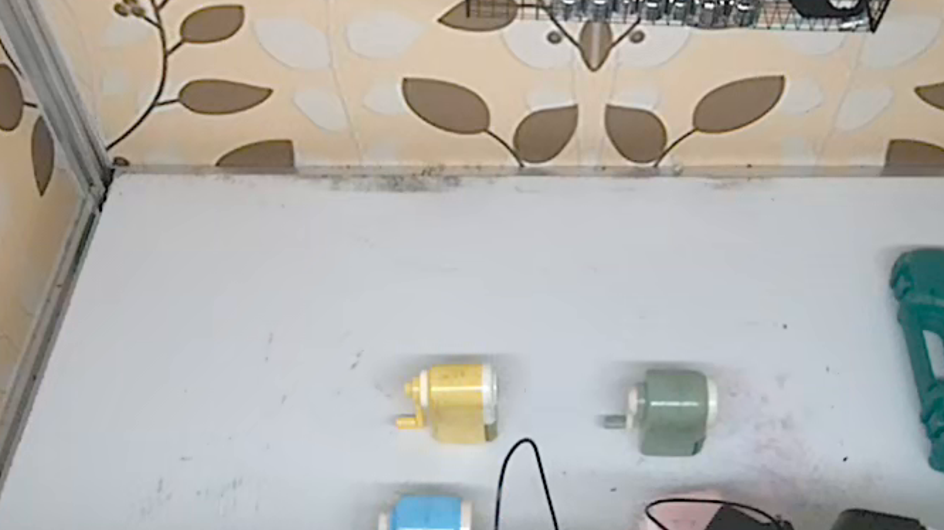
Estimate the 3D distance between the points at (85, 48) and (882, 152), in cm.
91.5
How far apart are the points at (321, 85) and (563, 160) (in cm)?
29.6
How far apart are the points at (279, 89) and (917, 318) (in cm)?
72.9
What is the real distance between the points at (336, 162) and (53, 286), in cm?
35.1
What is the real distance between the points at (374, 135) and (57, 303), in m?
0.40
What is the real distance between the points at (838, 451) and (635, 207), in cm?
37.3
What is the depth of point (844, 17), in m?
0.90
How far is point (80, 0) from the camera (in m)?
1.09
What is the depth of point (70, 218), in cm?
124.7
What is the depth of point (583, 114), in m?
1.20
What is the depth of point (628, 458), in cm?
99.0
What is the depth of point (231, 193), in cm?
122.4
